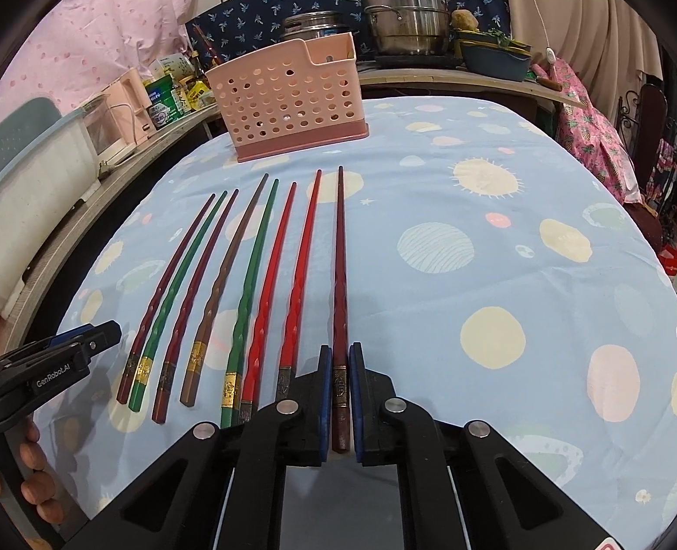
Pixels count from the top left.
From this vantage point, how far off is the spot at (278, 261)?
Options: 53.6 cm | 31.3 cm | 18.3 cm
18.3 cm
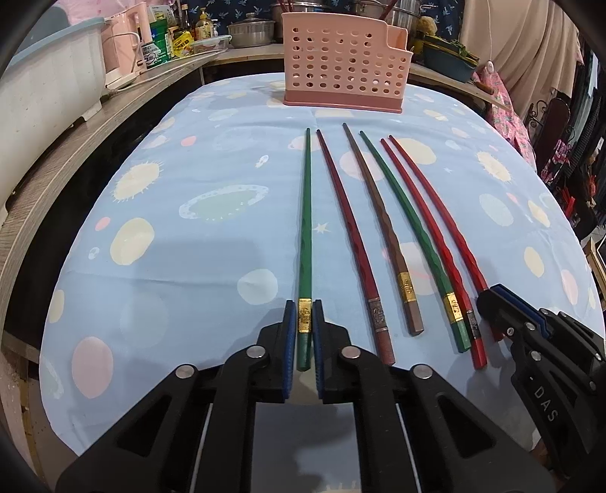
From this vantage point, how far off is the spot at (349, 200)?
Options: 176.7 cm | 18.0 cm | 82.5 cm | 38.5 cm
18.0 cm
